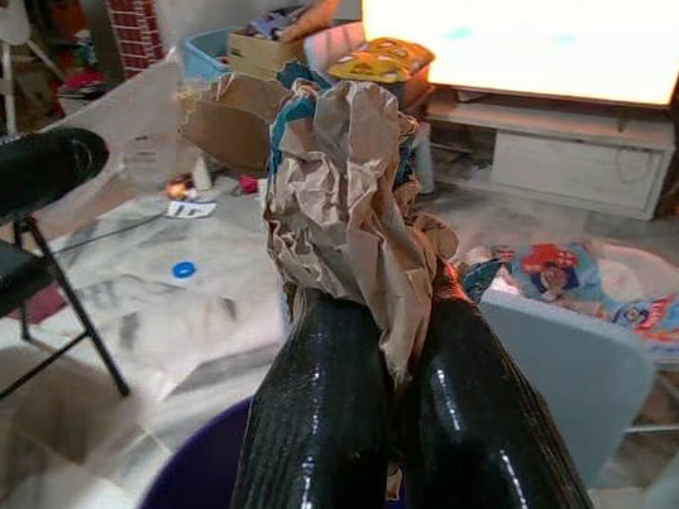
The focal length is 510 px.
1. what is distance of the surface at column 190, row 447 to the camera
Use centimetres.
Roughly 41.9 centimetres
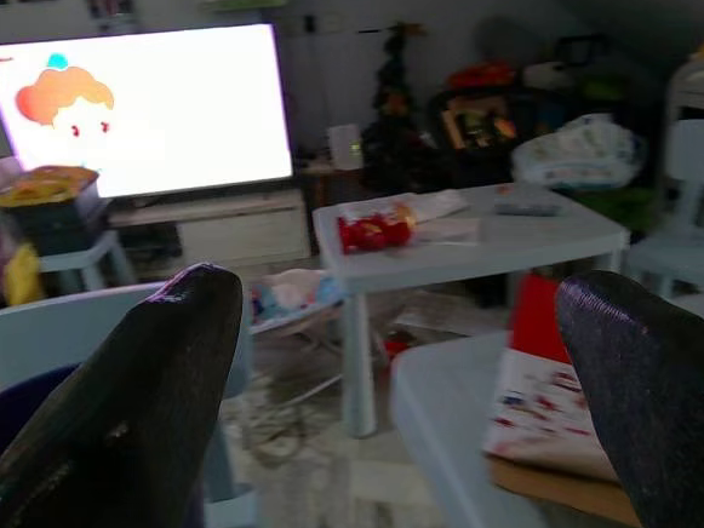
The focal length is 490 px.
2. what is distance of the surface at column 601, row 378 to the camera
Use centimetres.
Roughly 8.6 centimetres
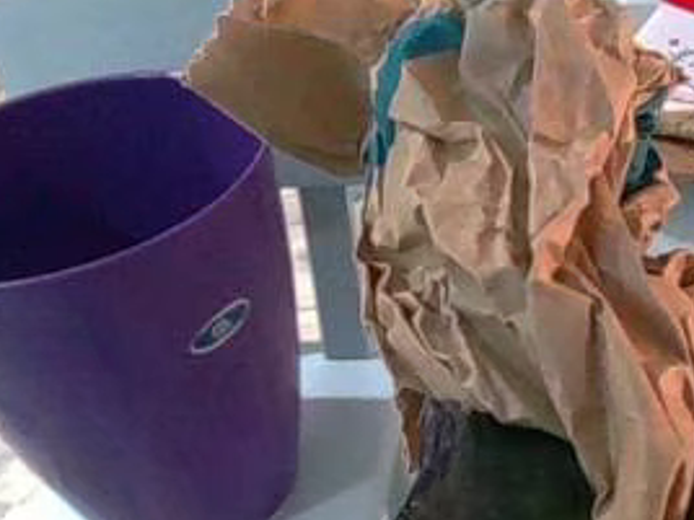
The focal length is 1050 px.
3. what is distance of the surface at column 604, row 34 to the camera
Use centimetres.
Roughly 8.3 centimetres
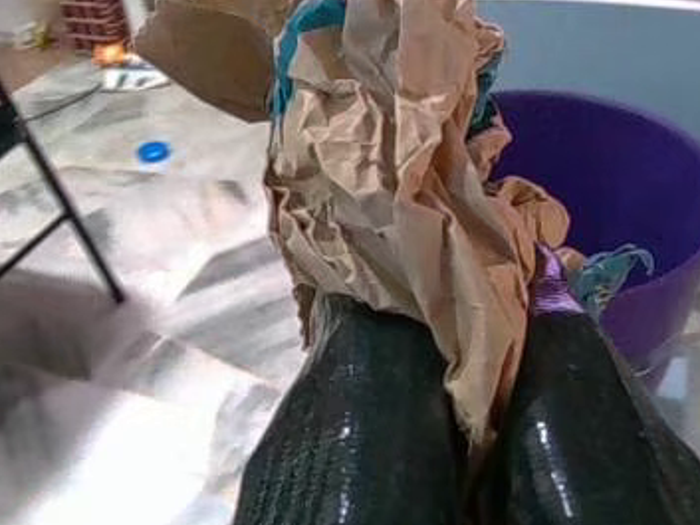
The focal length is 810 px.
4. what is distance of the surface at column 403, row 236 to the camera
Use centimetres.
Roughly 7.0 centimetres
